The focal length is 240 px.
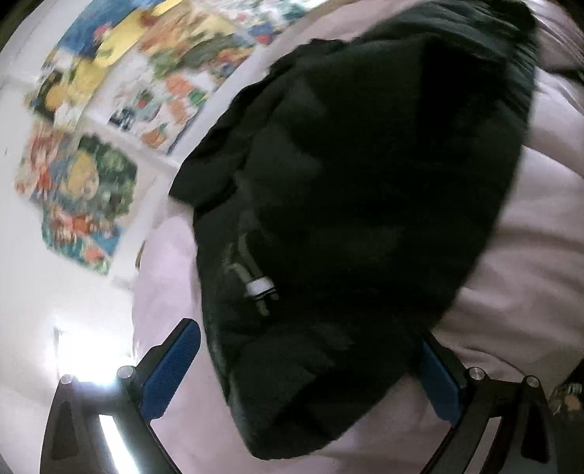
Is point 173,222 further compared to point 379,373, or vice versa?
point 173,222

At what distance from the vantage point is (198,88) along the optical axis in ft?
2.112

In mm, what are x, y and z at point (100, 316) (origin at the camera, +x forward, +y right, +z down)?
(782, -878, 346)

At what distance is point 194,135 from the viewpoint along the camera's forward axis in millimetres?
706

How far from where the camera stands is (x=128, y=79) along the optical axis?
517 millimetres

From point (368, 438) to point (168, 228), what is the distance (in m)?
0.456

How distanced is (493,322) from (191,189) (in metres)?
0.460

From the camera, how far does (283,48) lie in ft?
2.240

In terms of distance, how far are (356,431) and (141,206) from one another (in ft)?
2.841

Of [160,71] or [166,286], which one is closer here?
[166,286]

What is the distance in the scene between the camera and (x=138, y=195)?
2.283ft

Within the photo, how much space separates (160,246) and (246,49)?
2.396 ft

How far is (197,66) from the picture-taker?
1.988ft

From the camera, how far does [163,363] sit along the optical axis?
71 mm

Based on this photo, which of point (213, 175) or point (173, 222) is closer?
point (213, 175)

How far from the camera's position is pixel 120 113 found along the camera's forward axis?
55.6 cm

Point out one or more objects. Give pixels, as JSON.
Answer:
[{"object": "white cord stopper", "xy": [260, 286]}, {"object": "pale pink quilt", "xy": [541, 237]}, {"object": "black padded jacket", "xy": [356, 206]}]

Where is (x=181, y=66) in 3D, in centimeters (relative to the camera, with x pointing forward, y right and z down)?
(58.1, -36.9, -57.3)
